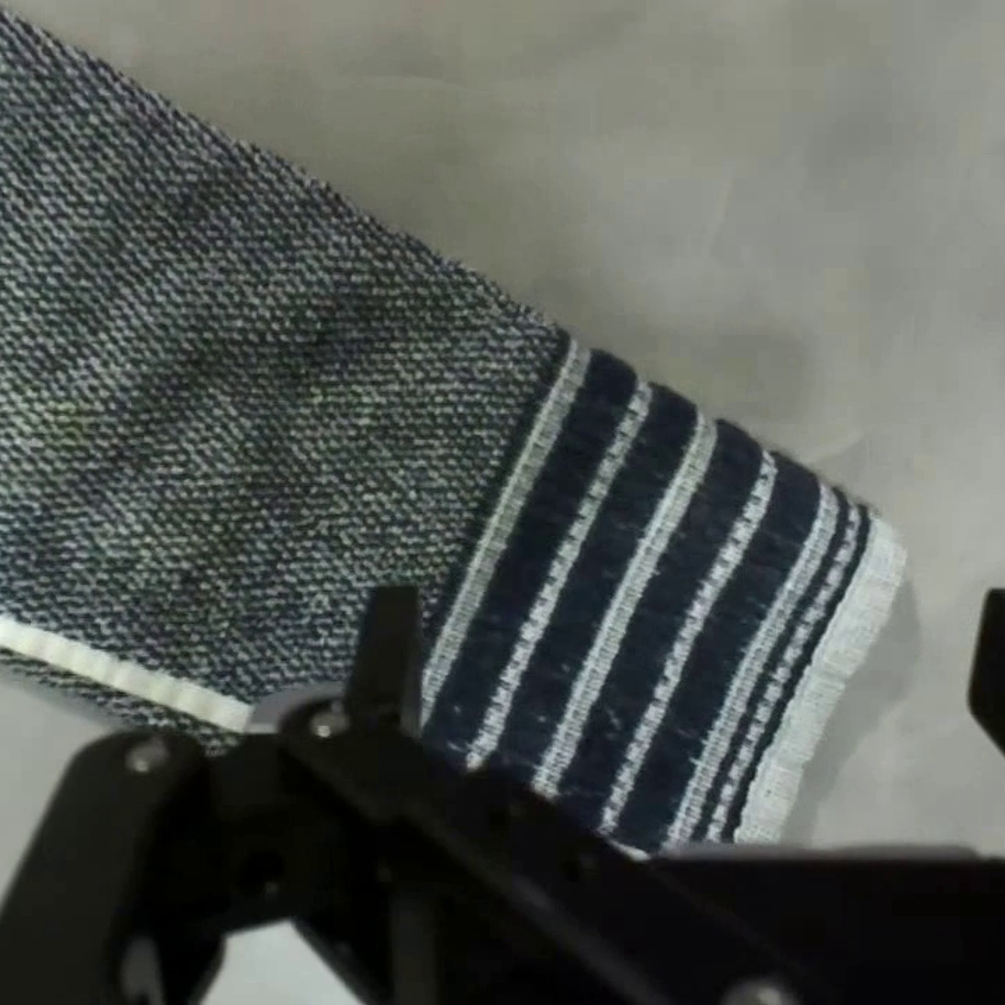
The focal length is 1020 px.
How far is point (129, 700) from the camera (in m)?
0.255
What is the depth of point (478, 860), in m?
0.086
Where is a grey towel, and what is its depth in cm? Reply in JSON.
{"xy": [49, 374], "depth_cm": 24.9}
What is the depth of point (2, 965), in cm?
8.0
